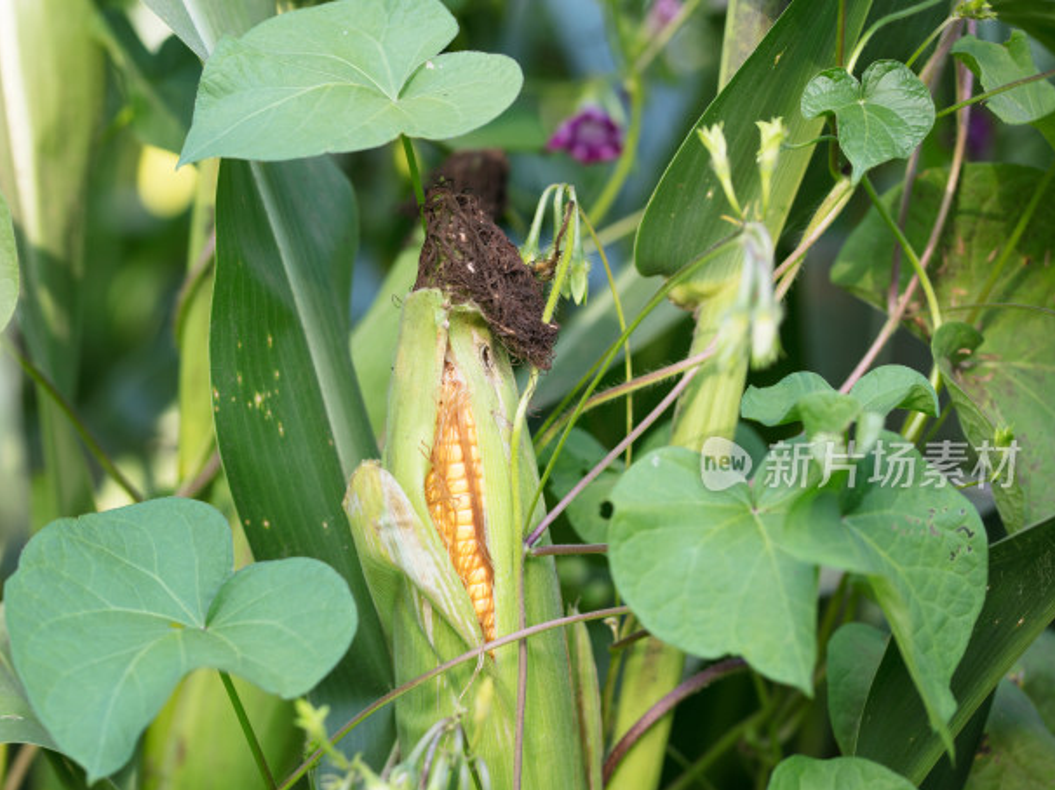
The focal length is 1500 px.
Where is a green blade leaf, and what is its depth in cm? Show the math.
Position in the image: (295, 390)
Endpoints: (263, 166), (352, 750)
Size in pixels = √((352 - 263)² + (750 - 166)²) = 591 px
Physical size ≈ 20.9 cm
Depth = focal length · physical size / size in pixels = 1500 · 20.9 / 591 = 53.0 cm
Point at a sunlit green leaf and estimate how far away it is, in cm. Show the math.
Position in the image: (157, 620)
Endpoints: (11, 641), (349, 599)
Size in pixels = √((349 - 11)² + (641 - 599)²) = 341 px
Physical size ≈ 9.2 cm
Depth = focal length · physical size / size in pixels = 1500 · 9.2 / 341 = 40.5 cm
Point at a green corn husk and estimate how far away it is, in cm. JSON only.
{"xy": [455, 623], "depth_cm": 43.9}
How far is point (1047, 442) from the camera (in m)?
0.53
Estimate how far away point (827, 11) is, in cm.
46.7
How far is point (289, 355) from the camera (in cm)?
53.4
